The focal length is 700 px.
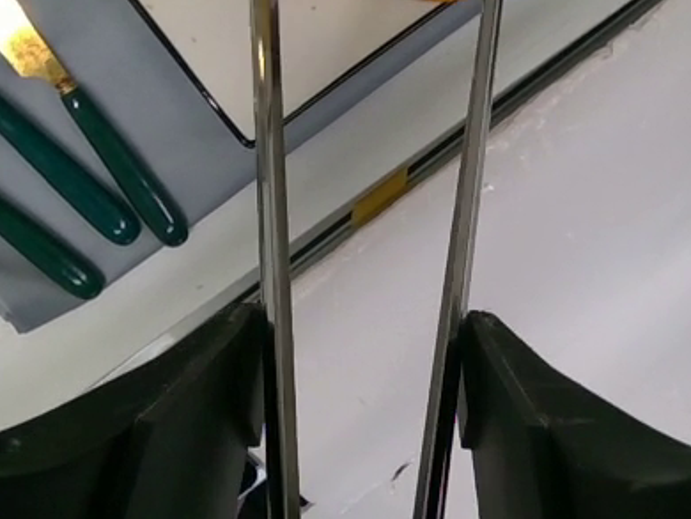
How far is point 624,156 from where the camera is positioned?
15.21 inches

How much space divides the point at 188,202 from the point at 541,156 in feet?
0.610

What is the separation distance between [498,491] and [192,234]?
10.13 inches

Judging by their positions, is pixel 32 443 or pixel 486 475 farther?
pixel 486 475

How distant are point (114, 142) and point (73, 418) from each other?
0.769ft

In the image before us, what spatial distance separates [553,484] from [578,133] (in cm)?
33.5

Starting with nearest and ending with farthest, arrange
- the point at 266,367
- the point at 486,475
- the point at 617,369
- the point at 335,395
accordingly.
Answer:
1. the point at 486,475
2. the point at 266,367
3. the point at 335,395
4. the point at 617,369

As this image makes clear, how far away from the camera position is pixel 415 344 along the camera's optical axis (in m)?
0.395

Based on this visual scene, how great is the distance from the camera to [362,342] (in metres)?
0.383

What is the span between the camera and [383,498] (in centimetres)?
43.4

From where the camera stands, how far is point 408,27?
0.313 m

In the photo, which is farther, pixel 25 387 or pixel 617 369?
pixel 617 369

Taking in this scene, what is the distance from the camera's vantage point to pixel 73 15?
28.2cm

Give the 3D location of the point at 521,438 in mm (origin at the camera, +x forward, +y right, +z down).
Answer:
(83, 21, 22)

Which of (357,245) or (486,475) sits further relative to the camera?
(357,245)

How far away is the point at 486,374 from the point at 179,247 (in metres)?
0.246

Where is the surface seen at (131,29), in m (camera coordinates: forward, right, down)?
(0.287, -0.087, -0.094)

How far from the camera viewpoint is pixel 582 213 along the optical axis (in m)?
0.393

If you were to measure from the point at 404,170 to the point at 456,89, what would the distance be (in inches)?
1.90

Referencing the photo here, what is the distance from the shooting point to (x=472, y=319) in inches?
5.37

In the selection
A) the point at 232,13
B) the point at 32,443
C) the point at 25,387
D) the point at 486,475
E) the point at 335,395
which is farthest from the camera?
the point at 335,395

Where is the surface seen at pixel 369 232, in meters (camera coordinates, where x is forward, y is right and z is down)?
(0.360, 0.013, -0.014)

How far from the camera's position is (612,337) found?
43.8cm
